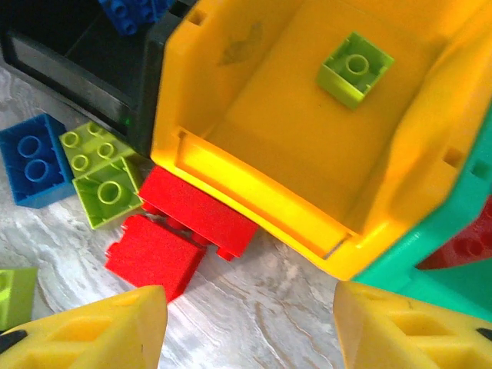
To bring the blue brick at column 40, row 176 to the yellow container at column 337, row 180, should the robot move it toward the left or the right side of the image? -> Right.
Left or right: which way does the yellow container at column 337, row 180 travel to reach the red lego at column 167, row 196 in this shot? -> Left.
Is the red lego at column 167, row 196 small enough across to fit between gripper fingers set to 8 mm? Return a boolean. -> False
